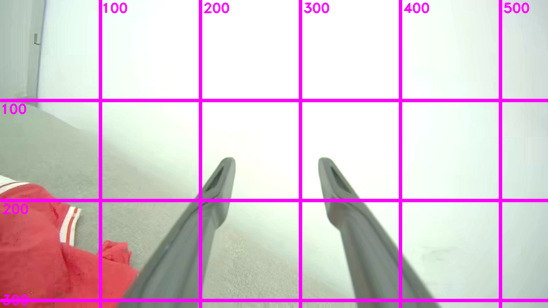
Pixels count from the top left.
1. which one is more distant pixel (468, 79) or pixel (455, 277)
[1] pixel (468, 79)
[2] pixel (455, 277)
2
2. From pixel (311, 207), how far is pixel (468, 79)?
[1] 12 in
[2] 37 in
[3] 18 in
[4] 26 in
3
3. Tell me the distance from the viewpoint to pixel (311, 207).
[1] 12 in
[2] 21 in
2
